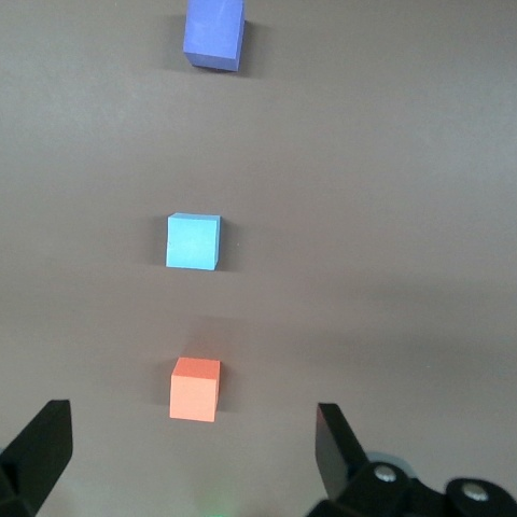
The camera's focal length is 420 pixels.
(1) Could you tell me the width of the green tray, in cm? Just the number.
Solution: Green tray not found.
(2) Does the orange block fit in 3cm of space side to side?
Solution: No.
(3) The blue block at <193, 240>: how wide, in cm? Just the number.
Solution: 6
